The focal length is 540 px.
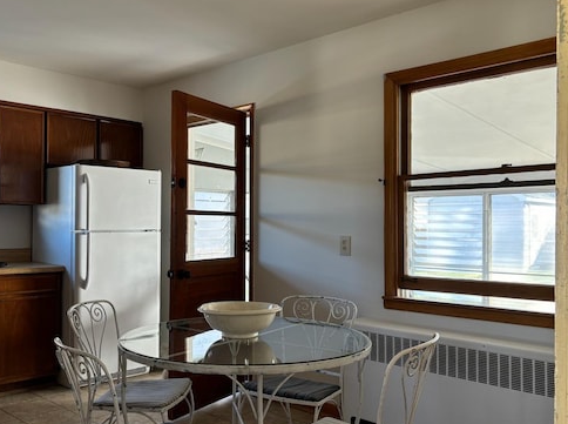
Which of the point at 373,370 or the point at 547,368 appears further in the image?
the point at 373,370

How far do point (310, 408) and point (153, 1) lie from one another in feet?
8.90

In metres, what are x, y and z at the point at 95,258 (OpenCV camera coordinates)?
(-1.40, 0.35, 3.91)

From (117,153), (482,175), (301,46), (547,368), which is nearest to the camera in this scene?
(547,368)

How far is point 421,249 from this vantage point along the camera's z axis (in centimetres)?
322

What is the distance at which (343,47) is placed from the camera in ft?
11.6

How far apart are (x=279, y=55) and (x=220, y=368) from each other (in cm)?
263

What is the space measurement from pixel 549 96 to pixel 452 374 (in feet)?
4.86

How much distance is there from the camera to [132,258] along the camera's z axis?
4.13m

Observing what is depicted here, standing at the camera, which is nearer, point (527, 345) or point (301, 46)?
point (527, 345)

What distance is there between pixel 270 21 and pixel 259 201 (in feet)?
4.16

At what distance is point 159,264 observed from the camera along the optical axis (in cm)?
436

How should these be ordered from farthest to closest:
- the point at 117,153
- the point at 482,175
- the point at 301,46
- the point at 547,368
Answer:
the point at 117,153 > the point at 301,46 > the point at 482,175 > the point at 547,368

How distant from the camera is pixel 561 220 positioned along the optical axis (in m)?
0.58

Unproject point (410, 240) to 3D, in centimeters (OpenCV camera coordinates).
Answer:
(75, 17, 326)

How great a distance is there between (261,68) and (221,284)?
5.29 ft

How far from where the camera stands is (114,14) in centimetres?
318

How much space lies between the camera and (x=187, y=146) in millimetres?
3364

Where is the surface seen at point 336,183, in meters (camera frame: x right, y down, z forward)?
(0.34, -0.18, 3.52)

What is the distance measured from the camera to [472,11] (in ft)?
9.78

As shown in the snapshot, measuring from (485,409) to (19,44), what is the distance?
3.68m

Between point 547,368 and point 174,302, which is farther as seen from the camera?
point 174,302

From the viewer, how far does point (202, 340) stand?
230cm
